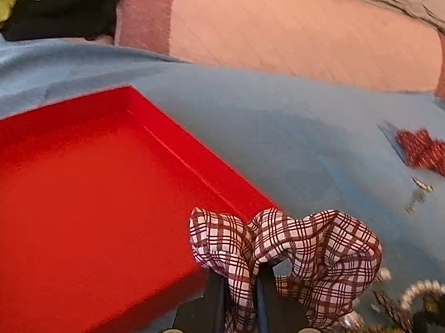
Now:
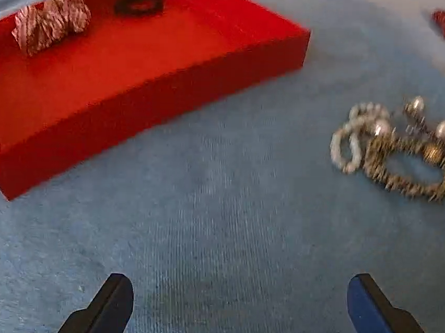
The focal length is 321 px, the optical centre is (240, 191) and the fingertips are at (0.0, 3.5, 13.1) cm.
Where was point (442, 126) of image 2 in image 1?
[406, 299]
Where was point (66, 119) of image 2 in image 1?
out of view
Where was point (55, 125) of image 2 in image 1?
out of view
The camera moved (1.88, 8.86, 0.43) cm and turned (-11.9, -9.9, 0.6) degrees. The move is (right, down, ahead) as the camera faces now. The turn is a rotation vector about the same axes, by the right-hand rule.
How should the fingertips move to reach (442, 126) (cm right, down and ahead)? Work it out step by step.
Match in image 1: (406, 299)
Lens distortion: too large to triangulate
Depth by eye ≈ 20.9 cm
Right of the camera ≈ 15.6 cm
Down from the camera ≈ -5.0 cm
Offset = (right, down, depth) − fingertips = (15.6, -5.0, 20.9) − (0.0, 3.5, 13.1) = (15.6, -8.5, 7.8) cm
If I closed now, would that point be between the fingertips? no
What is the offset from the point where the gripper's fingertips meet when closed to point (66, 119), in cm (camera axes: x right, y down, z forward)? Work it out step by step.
Match in image 1: out of view, so can't triangulate
Depth by eye ≈ 14.7 cm
Right of the camera ≈ -9.1 cm
Down from the camera ≈ -3.8 cm
Offset = (right, down, depth) − fingertips = (-9.1, -3.8, 14.7) − (0.0, 3.5, 13.1) = (-9.1, -7.3, 1.6) cm
If I closed now, would that point be between the fingertips? no
